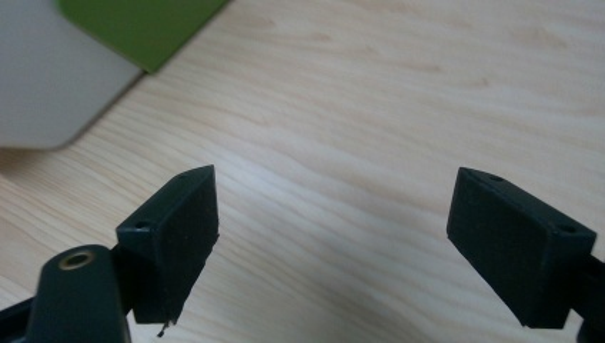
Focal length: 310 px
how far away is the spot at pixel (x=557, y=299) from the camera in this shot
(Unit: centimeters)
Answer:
6.7 centimeters
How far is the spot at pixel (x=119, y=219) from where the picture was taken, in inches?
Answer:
6.7 inches
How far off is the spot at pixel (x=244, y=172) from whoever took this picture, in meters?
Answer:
0.182 meters
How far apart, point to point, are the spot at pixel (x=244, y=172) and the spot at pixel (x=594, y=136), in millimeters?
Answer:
212 millimeters
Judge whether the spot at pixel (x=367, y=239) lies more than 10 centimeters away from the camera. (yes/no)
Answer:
Yes
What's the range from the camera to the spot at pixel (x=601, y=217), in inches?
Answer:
6.3 inches
